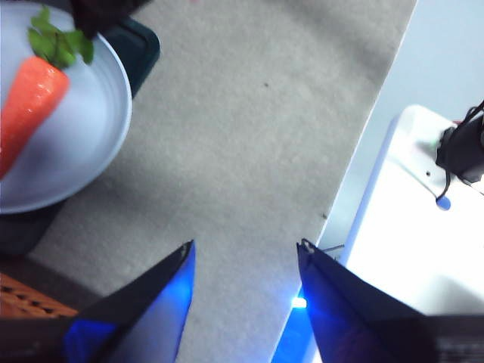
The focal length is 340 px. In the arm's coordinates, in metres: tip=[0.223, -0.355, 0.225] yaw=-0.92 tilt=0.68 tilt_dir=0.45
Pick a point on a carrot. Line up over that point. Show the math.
Carrot: at (31, 98)
Spot straight below the gripper: (213, 276)
Error right in the image ≈ -0.164 m
Error up in the image ≈ 0.145 m
Image right, in the arm's axes = (cos(yaw), sin(yaw)) = (cos(-0.92), sin(-0.92)) = (0.606, -0.796)
Image up, in the arm's axes = (-sin(yaw), cos(yaw)) = (0.796, 0.606)
Move = error right * image right + error up * image up = -0.164 * (0.606, -0.796) + 0.145 * (0.796, 0.606) = (0.016, 0.218) m
Goal = tip + move = (0.223, -0.355) + (0.016, 0.218) = (0.239, -0.137) m
Length of the move = sqrt(0.016^2 + 0.218^2) = 0.219 m
Lined up before moving (within 0.02 m)? 0.219 >= 0.02, so no
